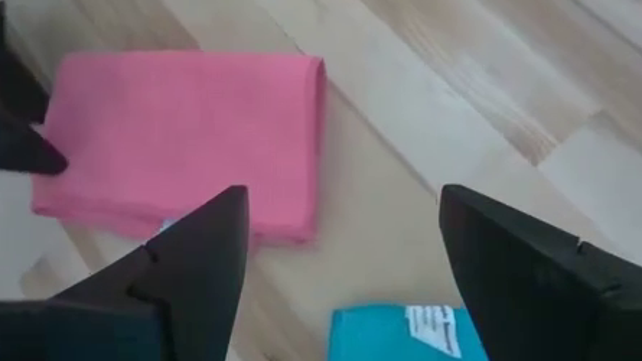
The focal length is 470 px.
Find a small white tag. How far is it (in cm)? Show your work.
Position in the image: (432, 319)
Opposite edges: (410, 332), (455, 332)
Size in pixels = 455 - 410 = 45 px
Physical size ≈ 2.0 cm
Depth = focal length * physical size / size in pixels = 470 * 2.0 / 45 = 20.9 cm
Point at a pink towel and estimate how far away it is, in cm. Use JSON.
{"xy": [175, 124], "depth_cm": 25.1}
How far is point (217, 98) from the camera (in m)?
0.25
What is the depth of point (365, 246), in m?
0.24
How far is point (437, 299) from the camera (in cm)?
22.8
